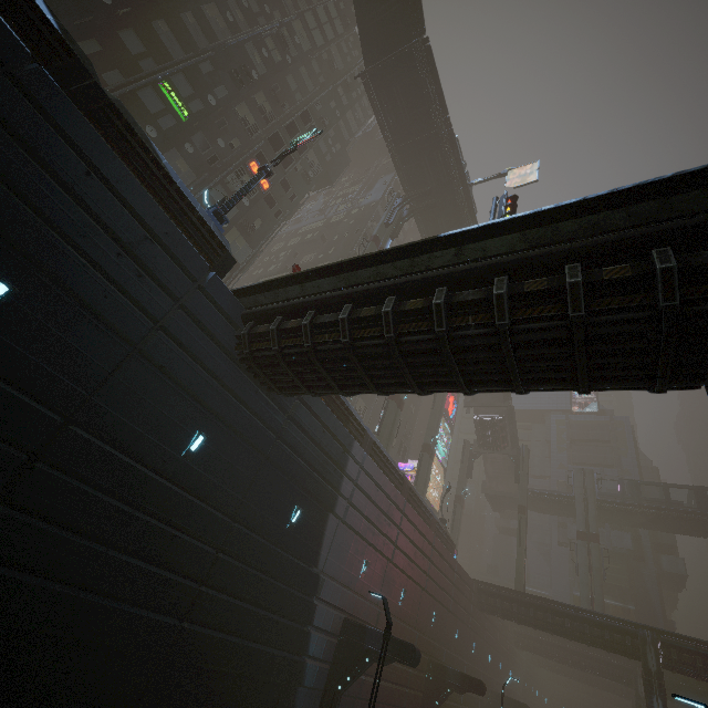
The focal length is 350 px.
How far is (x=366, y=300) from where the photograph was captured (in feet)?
32.1

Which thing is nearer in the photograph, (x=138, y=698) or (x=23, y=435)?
(x=23, y=435)

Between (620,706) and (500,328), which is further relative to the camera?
(620,706)

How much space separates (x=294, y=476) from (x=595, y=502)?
44714mm

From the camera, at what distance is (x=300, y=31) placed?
1312 inches

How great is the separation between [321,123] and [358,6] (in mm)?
8995

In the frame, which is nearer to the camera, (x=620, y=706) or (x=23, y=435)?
(x=23, y=435)

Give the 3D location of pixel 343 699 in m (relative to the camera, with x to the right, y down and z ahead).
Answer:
(-0.48, 15.78, 16.16)

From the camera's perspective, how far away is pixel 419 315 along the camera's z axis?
873cm

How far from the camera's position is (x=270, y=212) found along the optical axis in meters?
30.2

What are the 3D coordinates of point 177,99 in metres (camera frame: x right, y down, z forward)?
(-10.84, -15.67, 21.75)

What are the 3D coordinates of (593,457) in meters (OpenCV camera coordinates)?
(39.83, 17.20, 58.88)

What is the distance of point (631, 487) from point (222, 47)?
61.1 meters

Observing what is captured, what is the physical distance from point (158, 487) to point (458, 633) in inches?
1191

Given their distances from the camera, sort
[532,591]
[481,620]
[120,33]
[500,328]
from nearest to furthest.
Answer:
[500,328], [120,33], [481,620], [532,591]

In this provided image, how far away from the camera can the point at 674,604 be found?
5503cm

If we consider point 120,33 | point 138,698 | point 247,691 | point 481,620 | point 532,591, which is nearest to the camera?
point 138,698

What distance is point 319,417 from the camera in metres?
15.9

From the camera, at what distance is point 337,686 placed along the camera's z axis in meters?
14.8

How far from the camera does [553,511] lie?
49.1 m

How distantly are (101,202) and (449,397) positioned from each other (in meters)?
58.9

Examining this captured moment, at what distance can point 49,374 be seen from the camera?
8133 millimetres

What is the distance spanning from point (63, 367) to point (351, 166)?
58.8 m
